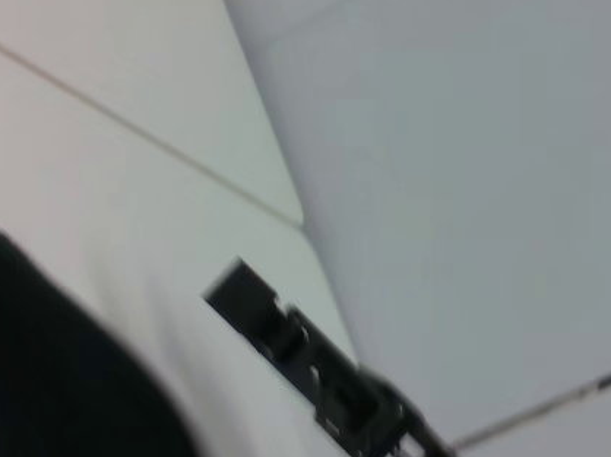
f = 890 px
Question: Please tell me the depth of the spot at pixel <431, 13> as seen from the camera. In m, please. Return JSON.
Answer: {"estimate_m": 0.710}

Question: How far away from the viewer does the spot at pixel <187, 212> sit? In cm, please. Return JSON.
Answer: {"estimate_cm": 49.8}

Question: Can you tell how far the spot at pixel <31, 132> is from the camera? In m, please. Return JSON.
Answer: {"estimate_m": 0.383}

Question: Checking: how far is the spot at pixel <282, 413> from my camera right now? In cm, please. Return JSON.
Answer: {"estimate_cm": 48.6}

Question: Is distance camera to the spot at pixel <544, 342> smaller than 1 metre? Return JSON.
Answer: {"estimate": true}

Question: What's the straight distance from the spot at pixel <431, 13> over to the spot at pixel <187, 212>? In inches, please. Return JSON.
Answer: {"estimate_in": 12.4}

